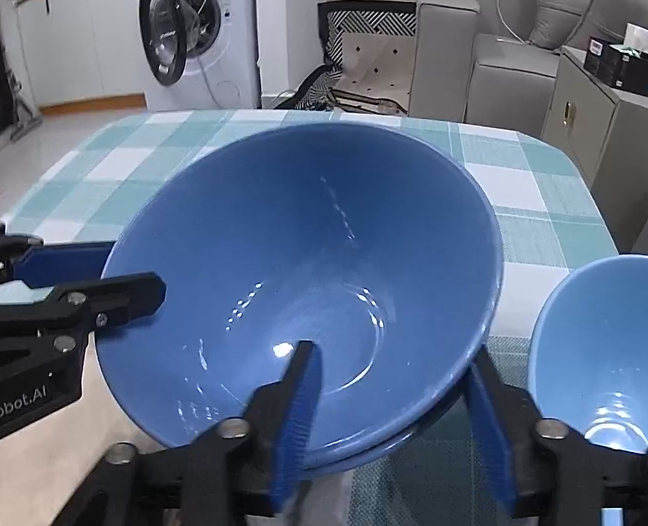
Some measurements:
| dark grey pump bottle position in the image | not found |
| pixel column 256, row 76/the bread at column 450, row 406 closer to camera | no bread visible |
